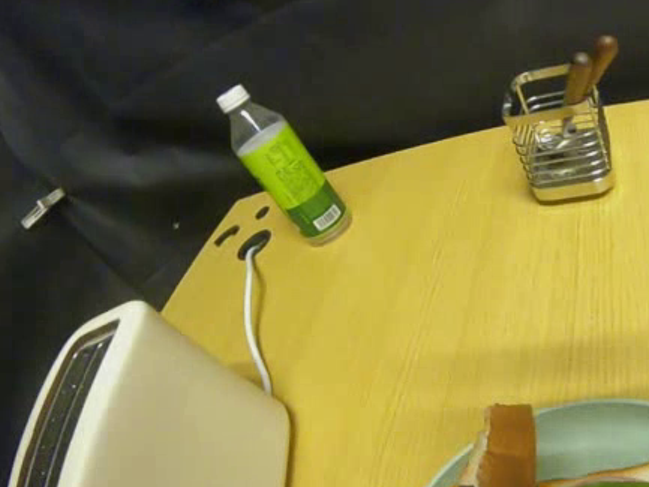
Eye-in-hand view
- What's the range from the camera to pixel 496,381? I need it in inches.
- 11 inches from the camera.
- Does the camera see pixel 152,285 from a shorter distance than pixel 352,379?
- no
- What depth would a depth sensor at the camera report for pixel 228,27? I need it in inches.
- It's 26 inches away.
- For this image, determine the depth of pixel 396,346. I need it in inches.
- 14 inches.
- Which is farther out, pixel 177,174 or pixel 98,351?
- Pixel 177,174 lies farther out.
